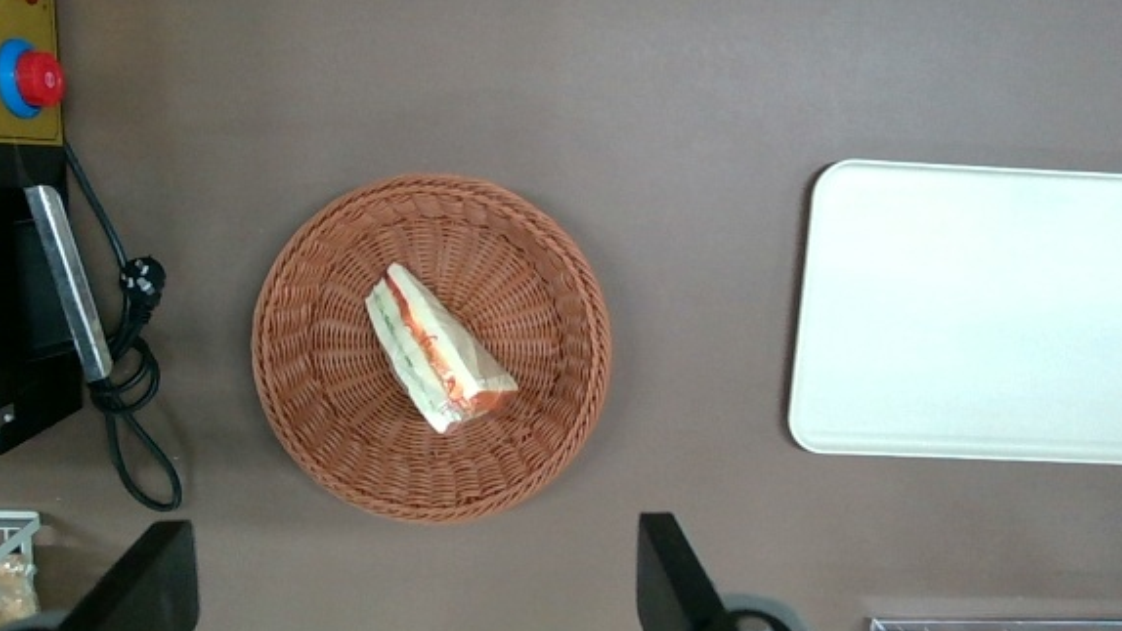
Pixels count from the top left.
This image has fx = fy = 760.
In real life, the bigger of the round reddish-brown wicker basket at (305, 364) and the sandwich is the round reddish-brown wicker basket.
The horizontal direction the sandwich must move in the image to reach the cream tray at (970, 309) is right.
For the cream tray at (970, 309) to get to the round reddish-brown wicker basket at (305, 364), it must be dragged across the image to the left.
